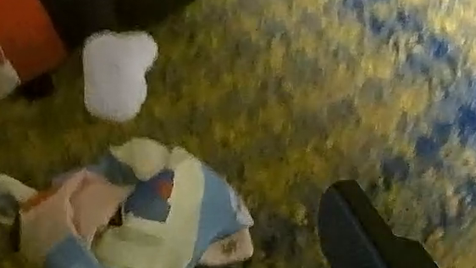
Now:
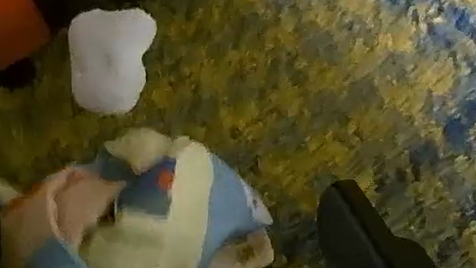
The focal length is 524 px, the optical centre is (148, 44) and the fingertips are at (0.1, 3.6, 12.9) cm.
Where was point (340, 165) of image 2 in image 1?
[318, 175]
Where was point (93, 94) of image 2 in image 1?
[102, 104]
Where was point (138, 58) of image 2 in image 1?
[141, 74]
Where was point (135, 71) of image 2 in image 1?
[139, 85]
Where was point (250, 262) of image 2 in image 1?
[232, 254]
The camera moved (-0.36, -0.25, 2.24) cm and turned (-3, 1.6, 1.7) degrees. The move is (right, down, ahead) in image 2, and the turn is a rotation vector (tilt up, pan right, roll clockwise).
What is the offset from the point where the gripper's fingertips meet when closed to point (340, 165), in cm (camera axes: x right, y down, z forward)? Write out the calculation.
In image 1: (318, 175)
Lens distortion: significant, but it mostly cancels in the depth
With the camera's turn undone = (318, 175) rotated by (3, -1.6, -1.7) degrees = (303, 140)
Shift in x = 303 − 340 = -37 px
Pixels from centre = 303 − 148 = 155 px
Depth = (focal length × move right − pixels from centre × move ahead) / shift = (524 × (-0.36) − 155 × 2.24) / (-37) = (-188.64 − 347.2) / (-37) = -535.84 / (-37) = 14.5 cm
Right of the camera ≈ 5.7 cm
Down from the camera ≈ 3.6 cm
Offset = (right, down, depth) − fingertips = (5.7, 3.6, 14.5) − (0.1, 3.6, 12.9) = (5.6, 0.0, 1.6) cm
Is that point where the fingertips would close? no
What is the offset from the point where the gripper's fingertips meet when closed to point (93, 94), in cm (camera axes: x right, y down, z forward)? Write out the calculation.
In image 1: (102, 104)
Lens distortion: small
With the camera's turn undone = (102, 104) rotated by (3, -1.6, -1.7) degrees = (89, 78)
Shift in y = 78 − 94 = -16 px
Pixels from centre = 78 − 44 = 34 px
Depth = (focal length × move down − pixels from centre × move ahead) / shift = (524 × (-0.25) − 34 × 2.24) / (-16) = (-131 − 76.16) / (-16) = -207.16 / (-16) = 12.9 cm
Right of the camera = (x − centre x) × depth / focal length = (93 − 148) × 12.9 / 524 = -1.4 cm
Down from the camera = (y − centre y) × depth / focal length = (94 − 44) × 12.9 / 524 = 1.2 cm
Offset = (right, down, depth) − fingertips = (-1.4, 1.2, 12.9) − (0.1, 3.6, 12.9) = (-1.5, -2.4, 0.0) cm
Is that point where the fingertips would close? no
